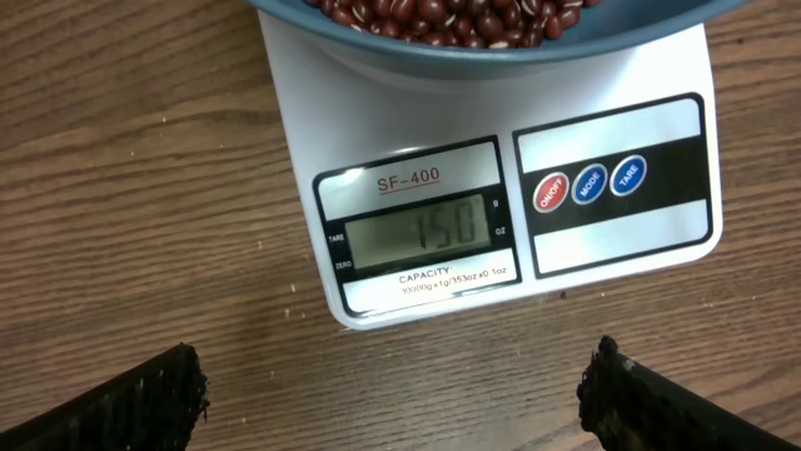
the white scale near (510, 188) lateral displacement from the fingertips:
right: 4.0 cm
the white scale near (510, 188) along-axis distance ahead of gripper:
6.9 cm
